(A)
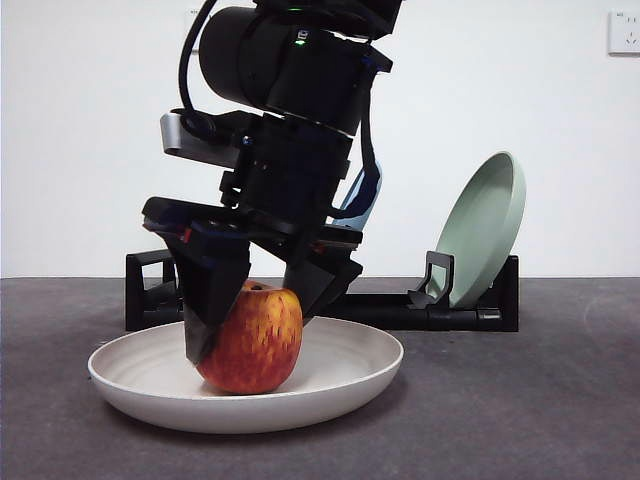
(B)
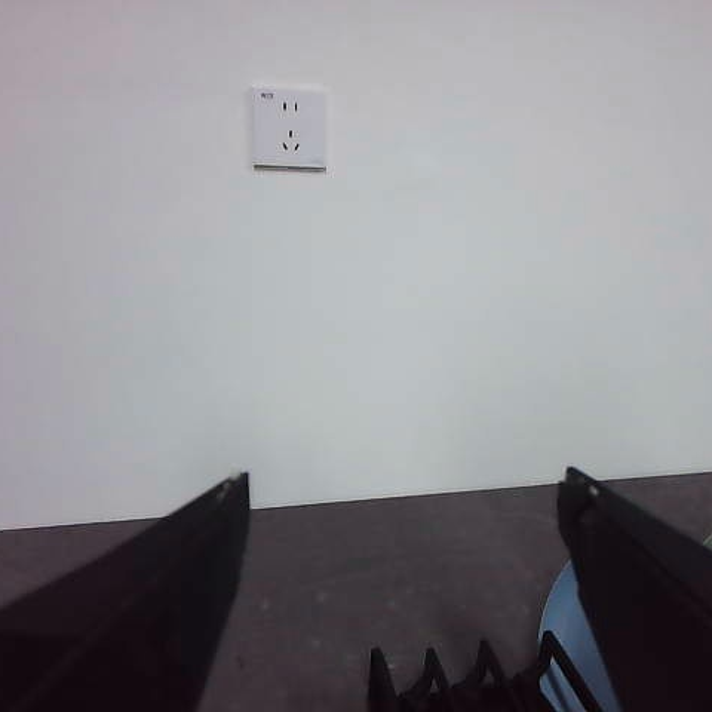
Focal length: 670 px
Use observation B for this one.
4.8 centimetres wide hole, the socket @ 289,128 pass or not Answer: no
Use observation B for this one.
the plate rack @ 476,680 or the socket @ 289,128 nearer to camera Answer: plate rack
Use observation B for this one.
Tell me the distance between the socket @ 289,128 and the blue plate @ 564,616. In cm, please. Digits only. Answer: 61.5
